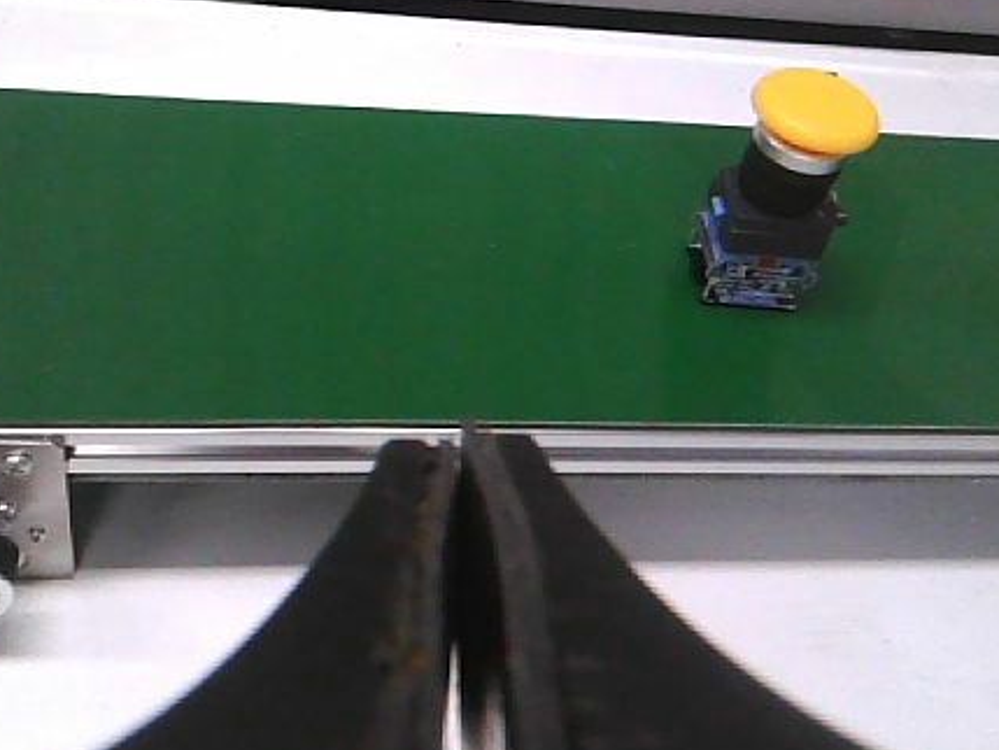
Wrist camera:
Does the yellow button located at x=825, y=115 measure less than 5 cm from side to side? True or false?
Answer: true
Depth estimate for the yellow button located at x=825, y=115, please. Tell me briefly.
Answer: The depth of the yellow button located at x=825, y=115 is 33.4 cm.
